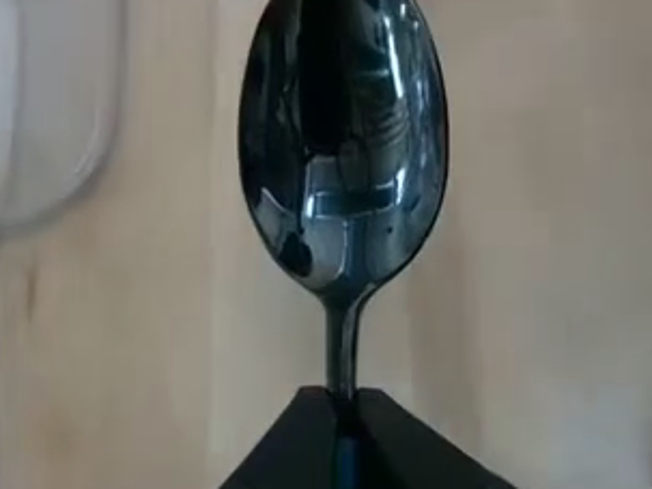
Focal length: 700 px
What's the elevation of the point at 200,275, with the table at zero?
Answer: 0.0 inches
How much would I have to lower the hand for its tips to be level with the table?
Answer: 1.4 inches
